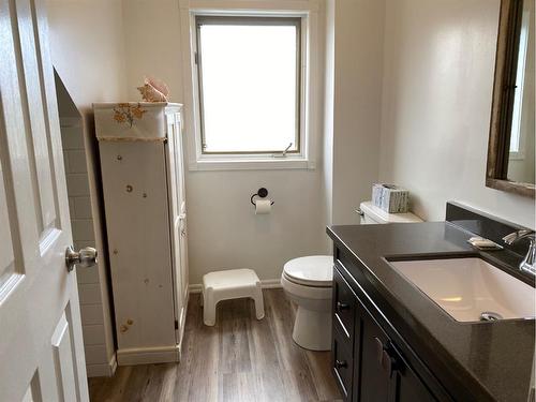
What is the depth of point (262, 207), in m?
2.983
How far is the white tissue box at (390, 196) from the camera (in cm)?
224.8
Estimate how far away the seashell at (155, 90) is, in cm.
210.7
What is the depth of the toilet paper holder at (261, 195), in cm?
306.1
